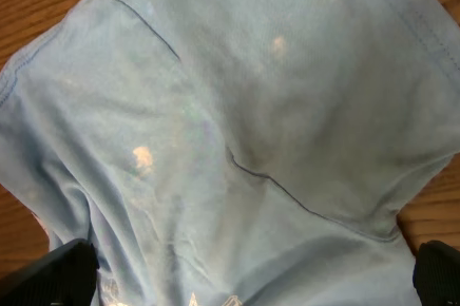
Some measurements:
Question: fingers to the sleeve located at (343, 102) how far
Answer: About 0.103 m.

